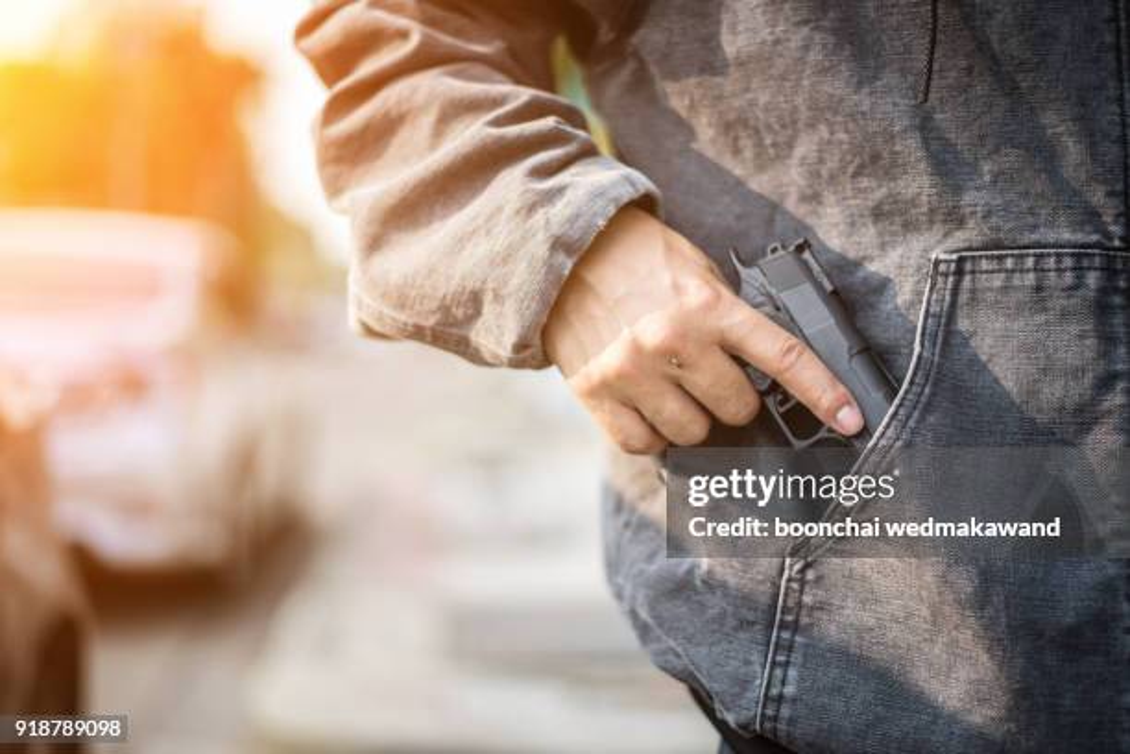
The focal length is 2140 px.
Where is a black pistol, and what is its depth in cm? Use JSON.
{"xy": [822, 333], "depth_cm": 121.2}
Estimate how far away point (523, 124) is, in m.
1.245
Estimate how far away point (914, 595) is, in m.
1.171
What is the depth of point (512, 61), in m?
1.335
